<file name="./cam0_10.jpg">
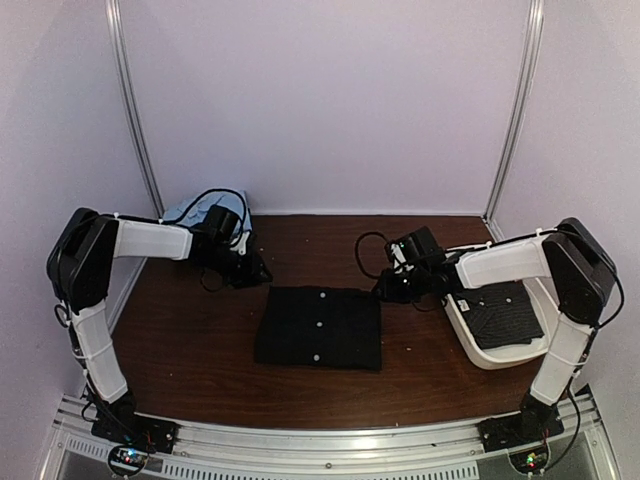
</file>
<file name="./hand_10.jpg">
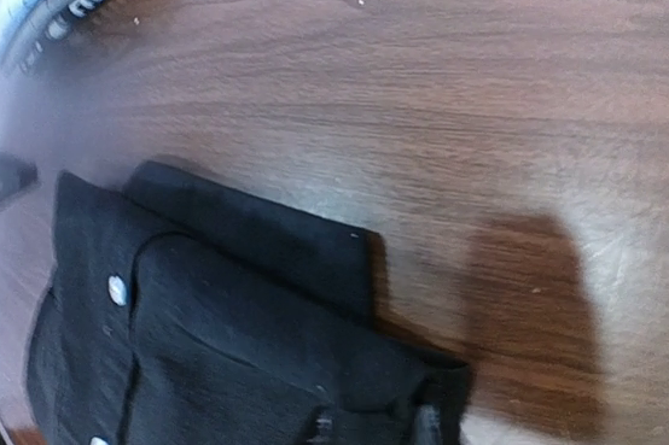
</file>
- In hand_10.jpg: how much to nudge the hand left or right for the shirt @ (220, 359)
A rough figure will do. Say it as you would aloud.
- Left by fifty-four millimetres
